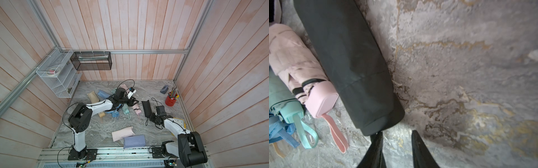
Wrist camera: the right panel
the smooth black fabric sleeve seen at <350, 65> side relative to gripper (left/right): Left
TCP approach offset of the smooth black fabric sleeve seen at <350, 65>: 21 millimeters
